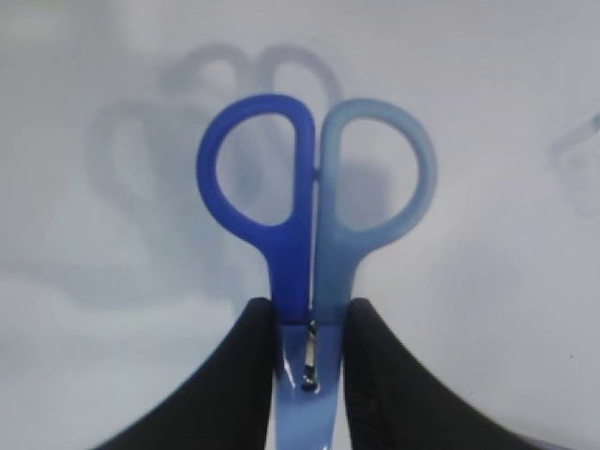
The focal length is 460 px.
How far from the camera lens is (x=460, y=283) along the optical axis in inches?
6.17

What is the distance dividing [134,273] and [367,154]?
81 mm

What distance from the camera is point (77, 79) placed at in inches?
5.02

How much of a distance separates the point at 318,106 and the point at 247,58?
24 mm

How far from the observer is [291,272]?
0.105m

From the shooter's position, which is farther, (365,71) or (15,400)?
(15,400)

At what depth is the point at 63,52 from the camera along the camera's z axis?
125 millimetres

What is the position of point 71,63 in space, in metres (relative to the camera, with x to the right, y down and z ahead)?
(-0.062, -0.040, 0.126)

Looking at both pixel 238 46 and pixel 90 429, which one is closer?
pixel 238 46

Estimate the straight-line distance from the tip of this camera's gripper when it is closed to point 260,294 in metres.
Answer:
0.034

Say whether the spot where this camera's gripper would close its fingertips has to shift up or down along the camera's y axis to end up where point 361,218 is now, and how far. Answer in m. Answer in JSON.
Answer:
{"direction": "up", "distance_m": 0.029}

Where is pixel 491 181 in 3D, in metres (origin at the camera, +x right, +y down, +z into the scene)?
(0.061, -0.009, 0.147)

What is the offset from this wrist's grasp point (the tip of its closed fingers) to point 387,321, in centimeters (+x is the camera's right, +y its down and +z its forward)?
(2.8, 0.7, 3.8)

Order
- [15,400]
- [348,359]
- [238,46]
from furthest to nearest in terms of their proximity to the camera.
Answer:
1. [15,400]
2. [238,46]
3. [348,359]

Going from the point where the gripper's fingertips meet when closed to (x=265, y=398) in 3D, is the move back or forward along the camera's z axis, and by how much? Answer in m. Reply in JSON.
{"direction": "back", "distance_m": 0.021}

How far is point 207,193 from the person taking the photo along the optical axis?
101 millimetres

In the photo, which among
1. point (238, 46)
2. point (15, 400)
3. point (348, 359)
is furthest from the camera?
point (15, 400)

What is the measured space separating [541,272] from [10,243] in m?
0.170

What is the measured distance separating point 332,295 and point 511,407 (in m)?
0.111

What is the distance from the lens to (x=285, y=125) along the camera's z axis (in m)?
0.136

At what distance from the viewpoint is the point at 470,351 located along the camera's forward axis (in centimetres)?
16.5

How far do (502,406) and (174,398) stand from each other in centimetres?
14.3

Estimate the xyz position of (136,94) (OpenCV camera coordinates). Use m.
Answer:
(-0.046, -0.032, 0.130)

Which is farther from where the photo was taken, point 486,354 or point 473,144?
point 486,354

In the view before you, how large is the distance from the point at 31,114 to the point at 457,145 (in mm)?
124

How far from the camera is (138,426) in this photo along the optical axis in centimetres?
6.7

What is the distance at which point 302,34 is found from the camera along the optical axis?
5.09 inches
